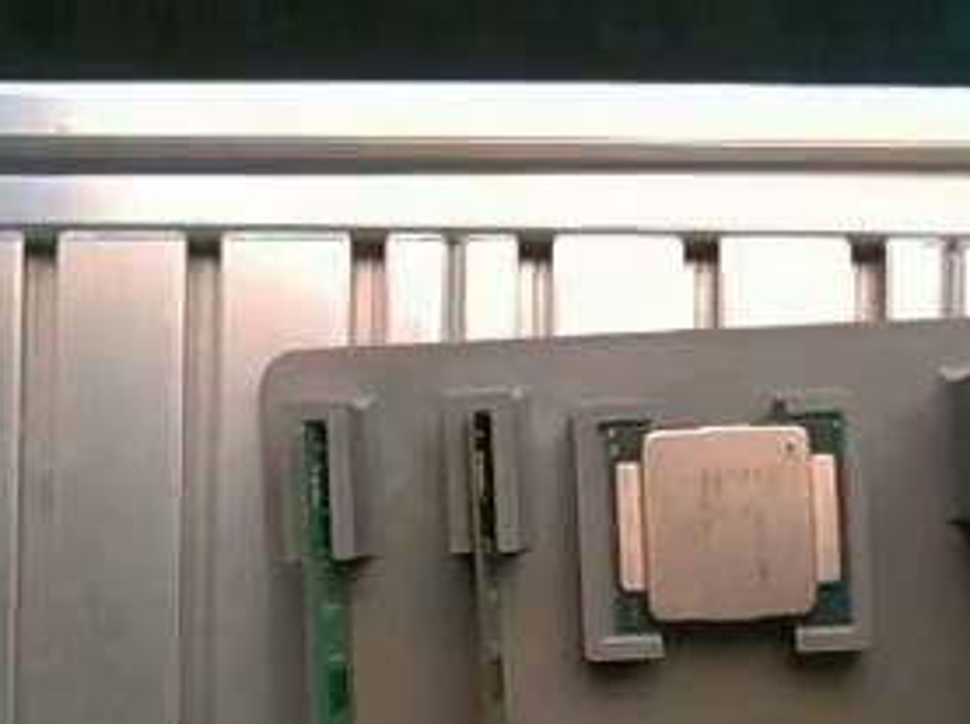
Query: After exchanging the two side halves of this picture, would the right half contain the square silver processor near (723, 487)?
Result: no
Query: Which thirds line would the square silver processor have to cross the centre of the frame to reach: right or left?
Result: left
